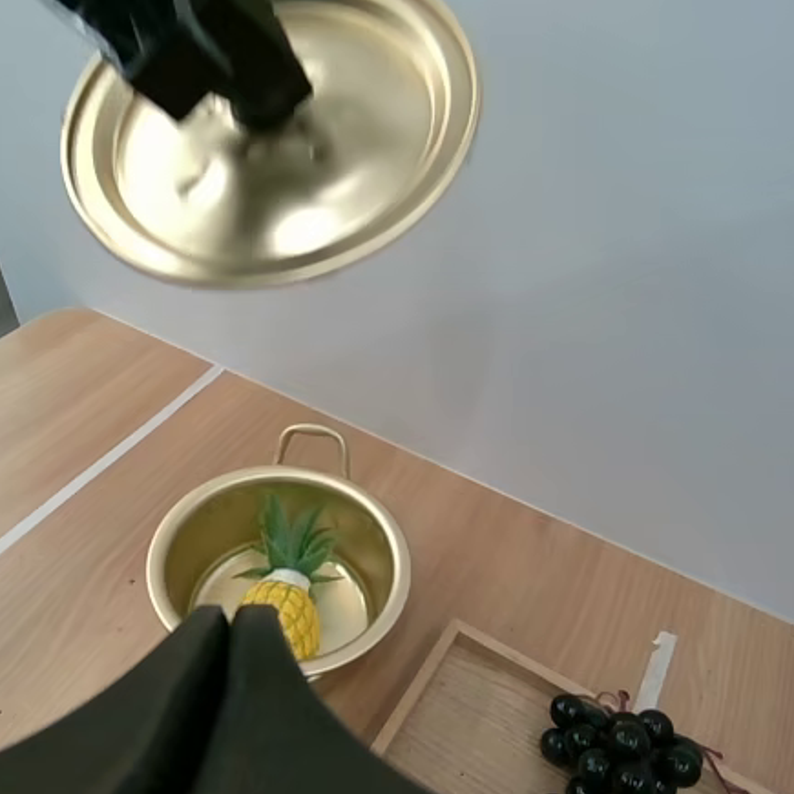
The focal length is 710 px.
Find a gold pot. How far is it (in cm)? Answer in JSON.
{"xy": [201, 553], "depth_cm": 50.4}
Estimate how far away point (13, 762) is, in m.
0.062
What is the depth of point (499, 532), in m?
0.561
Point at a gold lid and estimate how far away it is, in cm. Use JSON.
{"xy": [196, 199], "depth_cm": 28.4}
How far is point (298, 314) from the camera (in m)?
0.604
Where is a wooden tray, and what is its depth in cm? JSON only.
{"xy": [464, 729], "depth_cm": 43.4}
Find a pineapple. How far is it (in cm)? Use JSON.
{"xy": [294, 546], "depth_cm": 49.3}
